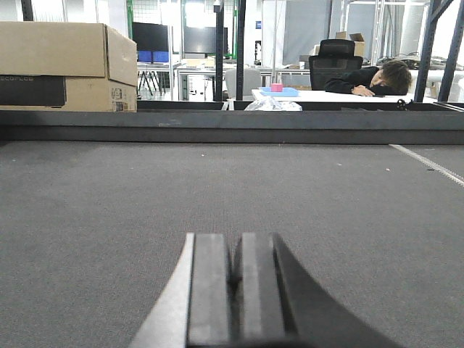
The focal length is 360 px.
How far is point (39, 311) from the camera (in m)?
0.329
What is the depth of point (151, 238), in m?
0.458
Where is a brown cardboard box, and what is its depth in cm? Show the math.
Pixel: (94, 58)
Endpoints: (68, 22), (68, 110)
Span in pixels = 110 − 22 = 88 px
Real span ≈ 21.0 cm
Depth = focal length × real span / span in pixels = 360 × 21.0 / 88 = 85.9 cm
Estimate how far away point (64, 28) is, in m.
0.863
